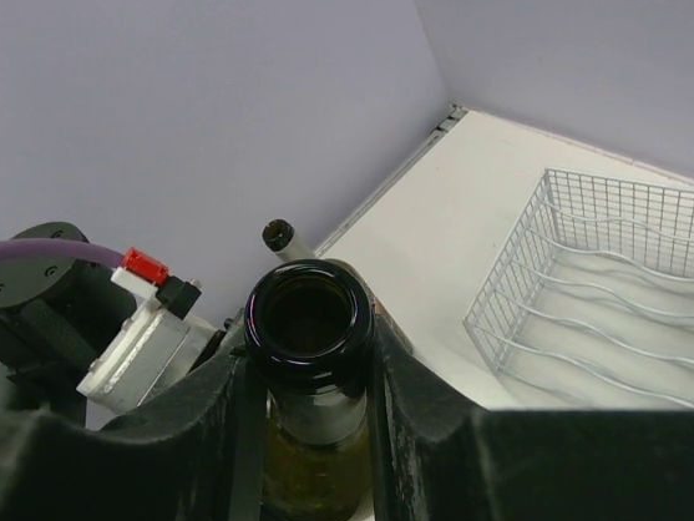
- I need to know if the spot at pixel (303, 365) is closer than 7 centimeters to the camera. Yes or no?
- no
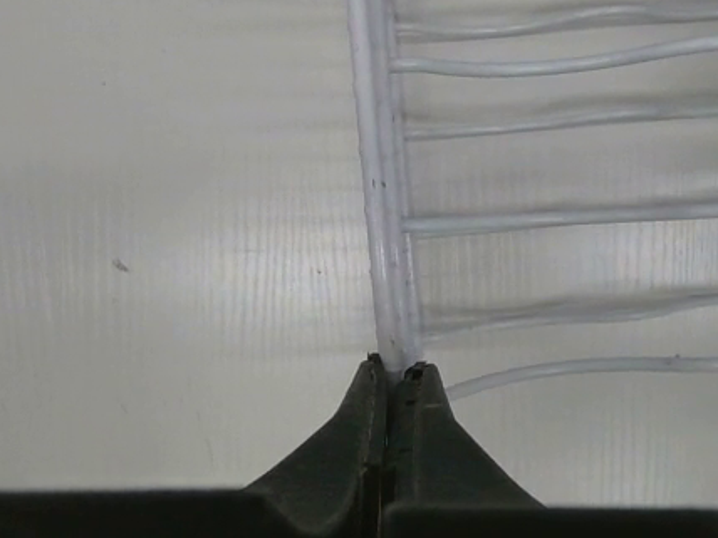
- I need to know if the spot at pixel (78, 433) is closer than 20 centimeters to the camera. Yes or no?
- no
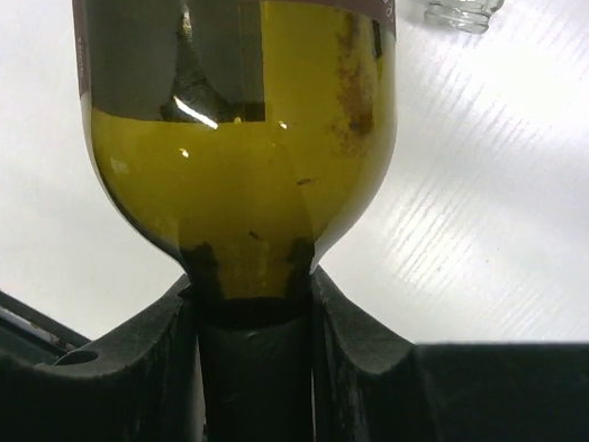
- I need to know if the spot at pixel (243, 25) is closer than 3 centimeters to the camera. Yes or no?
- no
